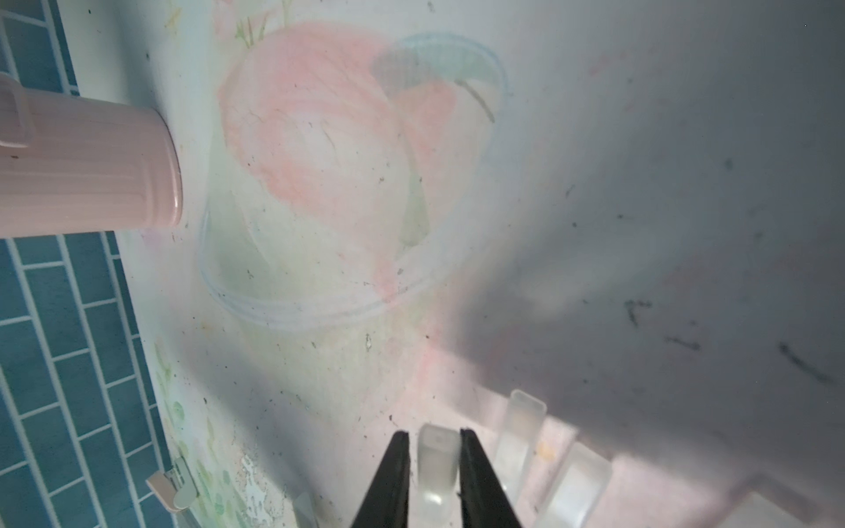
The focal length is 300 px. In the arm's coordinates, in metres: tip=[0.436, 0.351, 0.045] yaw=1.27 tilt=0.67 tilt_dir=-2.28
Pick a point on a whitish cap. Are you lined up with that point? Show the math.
Whitish cap: at (437, 461)
Where the gripper would land if lowered vertically: (469, 398)
Offset right in the picture ~ 0.008 m (as if seen from straight overhead; perspective puts the point's pixel left of the landing spot)
Offset up in the picture ~ 0.001 m
Picture right, in the arm's axes = (cos(yaw), sin(yaw)) = (cos(1.27), sin(1.27)) = (0.296, 0.955)
Picture up, in the arm's axes = (-sin(yaw), cos(yaw)) = (-0.955, 0.296)
Move = offset right * picture right + offset up * picture up = 0.008 * (0.296, 0.955) + 0.001 * (-0.955, 0.296) = (0.001, 0.008) m
Target = tip + move = (0.436, 0.351) + (0.001, 0.008) = (0.437, 0.359) m
Distance to move = sqrt(0.001**2 + 0.008**2) = 0.008 m
Lined up (within 0.02 m)? 0.008 < 0.02, so yes
